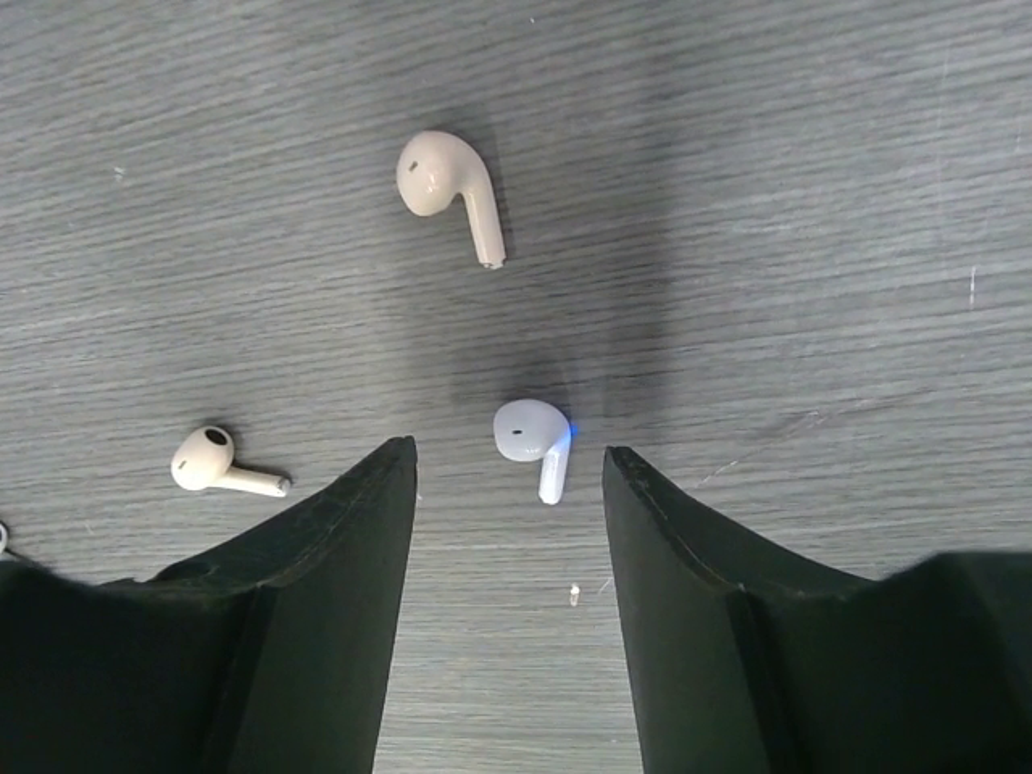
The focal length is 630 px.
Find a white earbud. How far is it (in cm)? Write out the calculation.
Position in the image: (439, 165)
Edge pixels: (404, 150), (499, 222)
Apparent span = sqrt((499 - 404)^2 + (222 - 150)^2) = 119 px
Real span ≈ 2.5 cm
Depth = focal length * real span / apparent span = 630 * 2.5 / 119 = 13.2 cm
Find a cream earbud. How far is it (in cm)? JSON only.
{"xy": [202, 463], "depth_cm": 17.1}
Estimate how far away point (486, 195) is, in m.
0.13
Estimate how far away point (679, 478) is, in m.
0.16
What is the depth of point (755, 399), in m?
0.15
